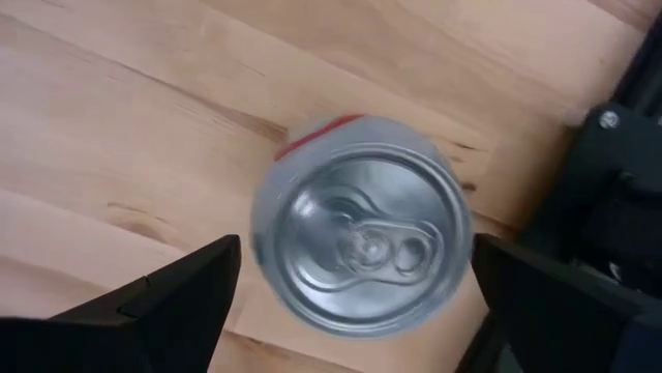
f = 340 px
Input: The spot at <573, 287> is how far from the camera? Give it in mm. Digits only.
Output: 69
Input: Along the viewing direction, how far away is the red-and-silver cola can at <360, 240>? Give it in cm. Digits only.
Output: 8.4
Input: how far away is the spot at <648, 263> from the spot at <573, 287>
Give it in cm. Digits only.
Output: 14.2
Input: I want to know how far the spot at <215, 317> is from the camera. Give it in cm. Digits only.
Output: 8.9
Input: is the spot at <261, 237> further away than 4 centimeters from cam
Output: yes
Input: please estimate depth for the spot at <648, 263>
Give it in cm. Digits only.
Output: 16.3
